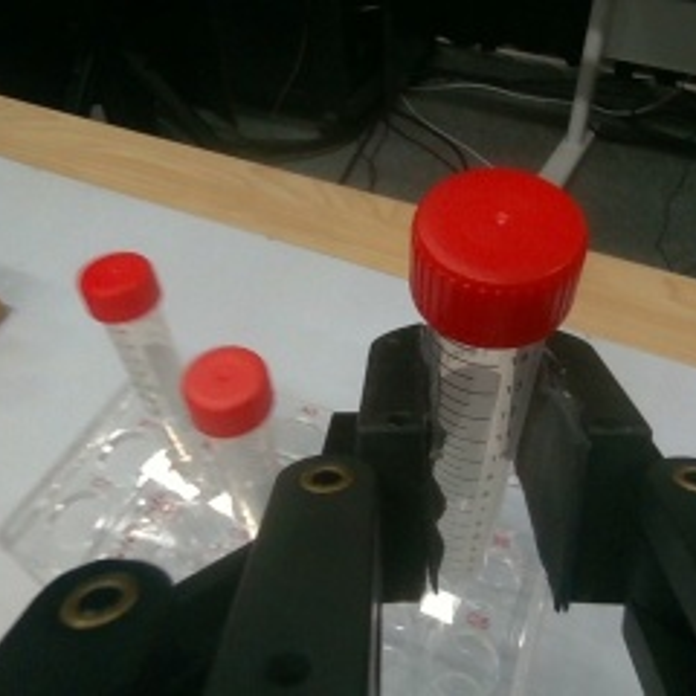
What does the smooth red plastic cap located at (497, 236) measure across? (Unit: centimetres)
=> 1.6
